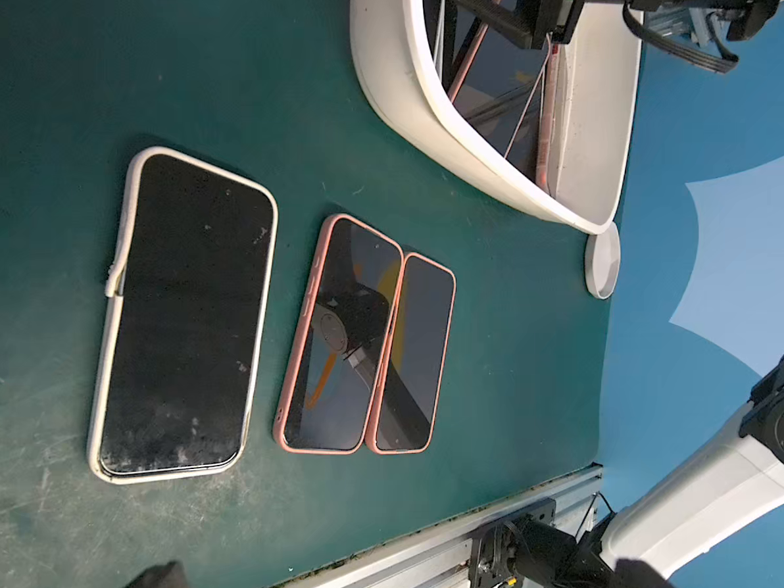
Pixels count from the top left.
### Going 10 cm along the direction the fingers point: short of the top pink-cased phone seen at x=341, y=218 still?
Yes.

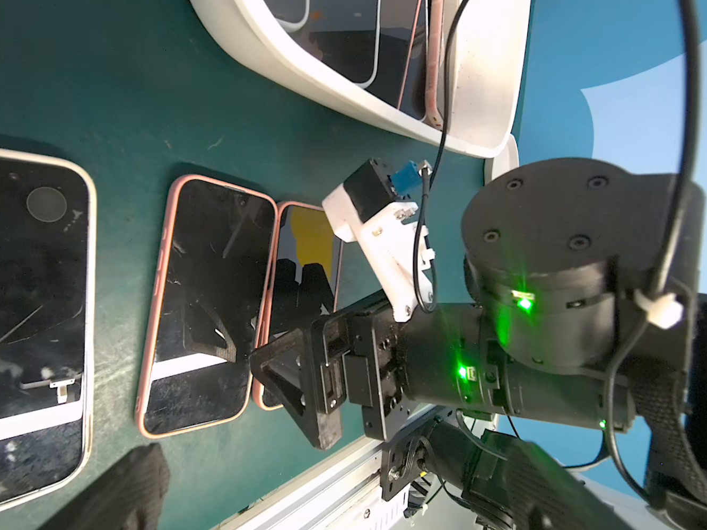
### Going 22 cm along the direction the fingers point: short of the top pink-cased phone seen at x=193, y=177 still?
No.

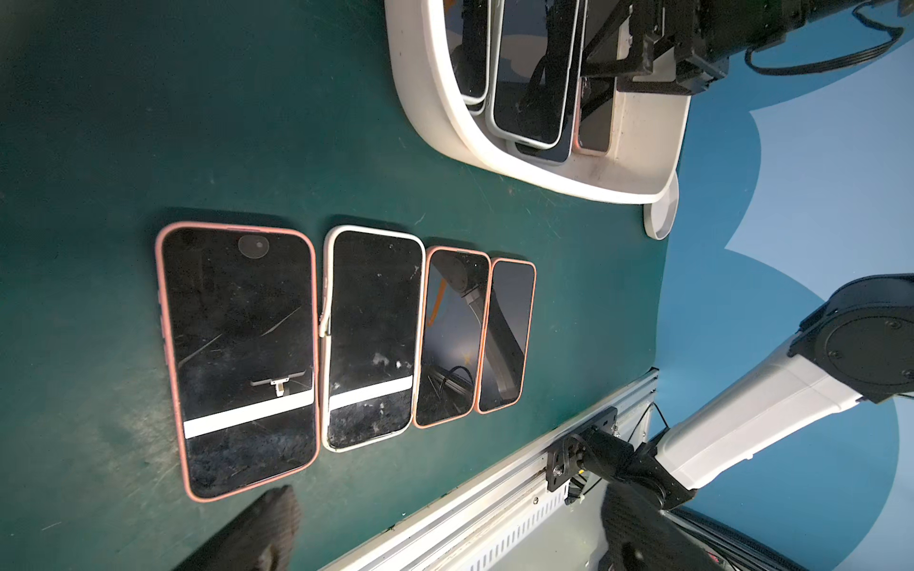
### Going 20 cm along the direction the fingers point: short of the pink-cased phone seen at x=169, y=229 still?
No.

